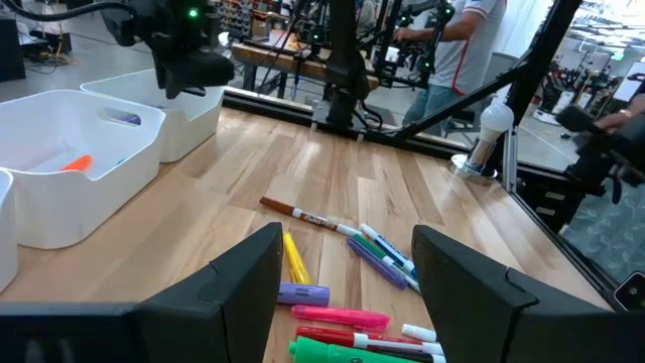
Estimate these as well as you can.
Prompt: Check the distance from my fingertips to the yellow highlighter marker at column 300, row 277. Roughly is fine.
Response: Something like 22 cm.

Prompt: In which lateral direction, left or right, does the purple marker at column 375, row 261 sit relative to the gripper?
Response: The answer is right.

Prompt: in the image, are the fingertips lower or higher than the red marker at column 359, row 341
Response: In the image, the fingertips appear higher than the red marker at column 359, row 341.

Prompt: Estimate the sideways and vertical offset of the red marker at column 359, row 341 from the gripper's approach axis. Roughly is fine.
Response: In the gripper's own frame, pointing the fingers straight at the red marker at column 359, row 341 calls for a shift of 2 cm to the right and 15 cm down.

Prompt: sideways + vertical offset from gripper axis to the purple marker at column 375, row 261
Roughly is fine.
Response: To line the gripper up with the purple marker at column 375, row 261 in its own frame, it should move 5 cm to the right and 15 cm down.

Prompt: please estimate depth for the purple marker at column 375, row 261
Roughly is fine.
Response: I'd say 36 cm.

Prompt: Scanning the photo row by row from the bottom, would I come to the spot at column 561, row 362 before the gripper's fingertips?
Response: Yes.

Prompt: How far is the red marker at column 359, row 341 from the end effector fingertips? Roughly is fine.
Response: Something like 19 cm.

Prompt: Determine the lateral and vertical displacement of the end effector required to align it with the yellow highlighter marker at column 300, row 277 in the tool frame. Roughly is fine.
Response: Go 3 cm to the left and 14 cm down.

